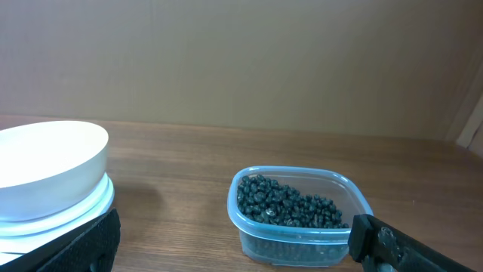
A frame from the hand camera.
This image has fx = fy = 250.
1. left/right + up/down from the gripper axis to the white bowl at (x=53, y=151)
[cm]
left 28.4 cm, down 10.3 cm
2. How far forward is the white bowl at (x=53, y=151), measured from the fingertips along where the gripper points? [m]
roughly 0.250 m
